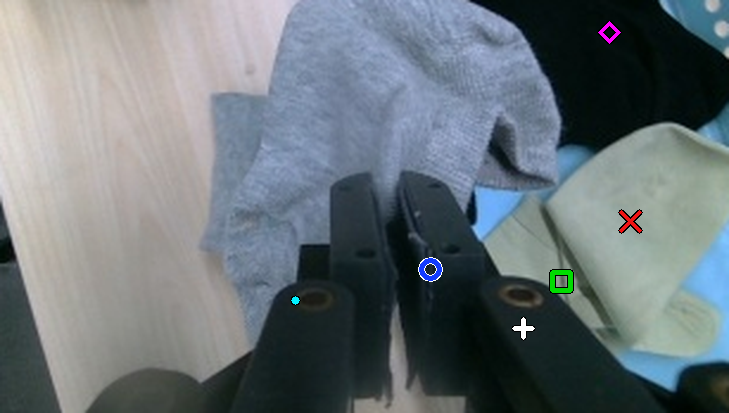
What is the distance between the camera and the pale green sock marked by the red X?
Roughly 28.5 cm

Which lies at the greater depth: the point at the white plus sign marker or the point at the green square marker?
The point at the green square marker

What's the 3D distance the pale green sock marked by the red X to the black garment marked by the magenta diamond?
Roughly 10.5 cm

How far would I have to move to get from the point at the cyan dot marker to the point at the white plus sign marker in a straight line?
Roughly 3.0 cm

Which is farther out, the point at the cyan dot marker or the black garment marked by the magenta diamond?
The black garment marked by the magenta diamond

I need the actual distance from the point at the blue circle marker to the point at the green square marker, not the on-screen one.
Roughly 23.1 cm

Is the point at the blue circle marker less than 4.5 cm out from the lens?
No

